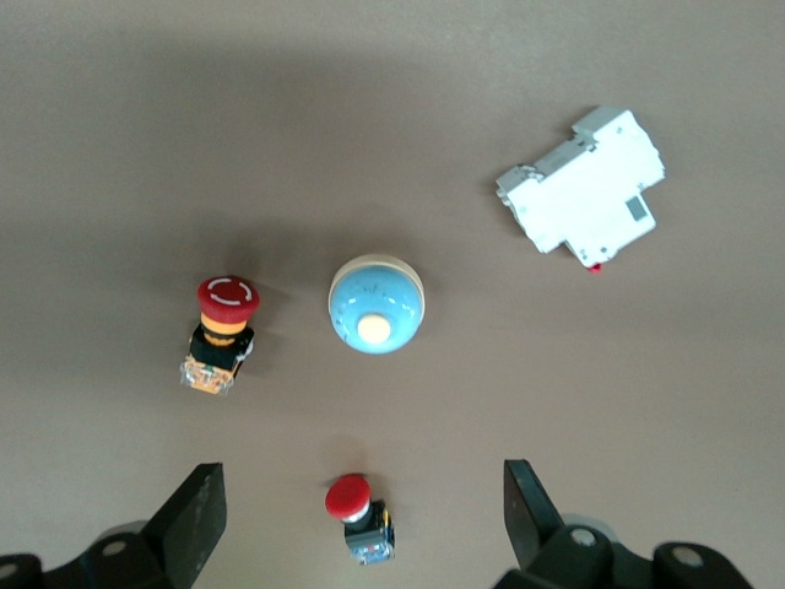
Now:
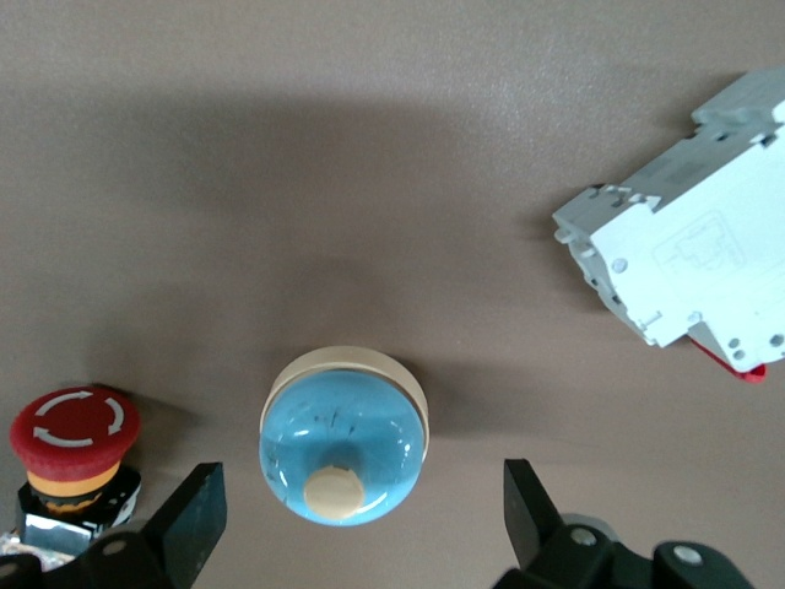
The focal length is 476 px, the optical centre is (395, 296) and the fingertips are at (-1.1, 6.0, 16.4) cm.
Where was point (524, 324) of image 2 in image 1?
[479, 243]
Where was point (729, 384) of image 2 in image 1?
[583, 275]
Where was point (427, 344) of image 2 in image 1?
[424, 253]
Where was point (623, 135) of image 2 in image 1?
[535, 137]
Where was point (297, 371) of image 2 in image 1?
[351, 267]
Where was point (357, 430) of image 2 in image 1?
[386, 296]
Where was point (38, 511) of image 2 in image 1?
[205, 342]
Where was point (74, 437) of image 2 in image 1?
[229, 300]
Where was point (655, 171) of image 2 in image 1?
[550, 158]
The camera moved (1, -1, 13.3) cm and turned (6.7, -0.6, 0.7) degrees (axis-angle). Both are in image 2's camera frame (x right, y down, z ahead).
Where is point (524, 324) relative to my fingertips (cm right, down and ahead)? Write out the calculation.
Same point in image 1: (479, 243)
Lens distortion: small
Without the rotation = (479, 243) rotated by (-6.7, 0.6, -0.7) degrees = (483, 298)
Shift in x = 483 - 524 = -41 px
Pixels from centre = 483 - 395 = 88 px
Depth = (focal length * move right - pixels from centre * move ahead) / shift = (476 * 1 - 88 * 13.3) / (-41) = (476 - 1170.4) / (-41) = -694.4 / (-41) = 16.9 cm
Right of the camera = (x - centre x) * depth / focal length = (524 - 395) * 16.9 / 476 = 4.6 cm
Down from the camera = (y - centre y) * depth / focal length = (324 - 296) * 16.9 / 476 = 1.0 cm
From the fingertips = (right, down, depth) - fingertips = (4.6, 1.0, 16.9) - (-1.1, 6.0, 16.4) = (5.7, -5.0, 0.5) cm
Between the fingers? no
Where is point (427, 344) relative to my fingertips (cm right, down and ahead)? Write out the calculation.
Same point in image 1: (424, 253)
Lens distortion: small
Without the rotation = (424, 253) rotated by (-6.7, 0.6, -0.7) degrees = (429, 308)
Shift in y = 308 - 344 = -36 px
Pixels from centre = 308 - 296 = 12 px
Depth = (focal length * move down - pixels from centre * move ahead) / shift = (476 * (-1) - 12 * 13.3) / (-36) = (-476 - 159.6) / (-36) = -635.6 / (-36) = 17.7 cm
Right of the camera = (x - centre x) * depth / focal length = (427 - 395) * 17.7 / 476 = 1.2 cm
Down from the camera = (y - centre y) * depth / focal length = (344 - 296) * 17.7 / 476 = 1.8 cm
From the fingertips = (right, down, depth) - fingertips = (1.2, 1.8, 17.7) - (-1.1, 6.0, 16.4) = (2.3, -4.2, 1.3) cm
Between the fingers? no
